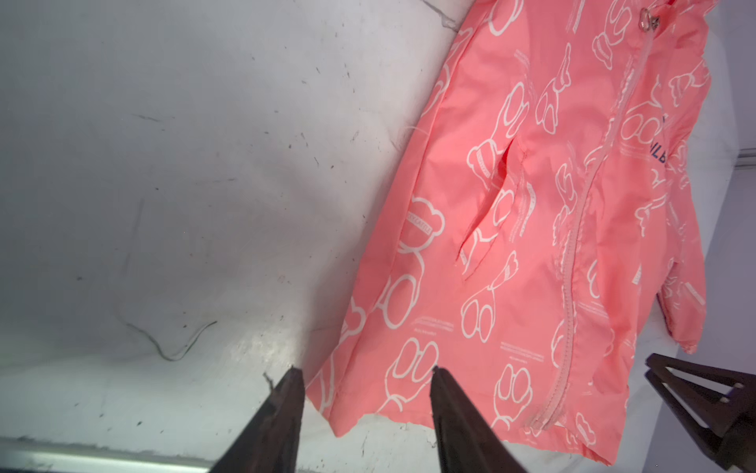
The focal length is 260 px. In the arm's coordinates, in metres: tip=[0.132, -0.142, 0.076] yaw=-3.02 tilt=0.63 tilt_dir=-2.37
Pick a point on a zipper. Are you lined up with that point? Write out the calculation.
Zipper: at (649, 22)
Spot straight below the gripper: (320, 319)
Offset right in the image: about 0.367 m
Offset up in the image: about 0.240 m
Image right, in the arm's axes = (cos(yaw), sin(yaw)) = (cos(-3.02), sin(-3.02)) = (-0.993, -0.121)
Image up, in the arm's axes = (-sin(yaw), cos(yaw)) = (0.121, -0.993)
Move = offset right * image right + offset up * image up = 0.367 * (-0.993, -0.121) + 0.240 * (0.121, -0.993) = (-0.335, -0.283) m
Target = tip + move = (0.132, -0.142) + (-0.335, -0.283) = (-0.203, -0.425) m
Length of the move = sqrt((-0.335)^2 + (-0.283)^2) = 0.439 m
Lined up (within 0.02 m)? 0.439 >= 0.02, so no
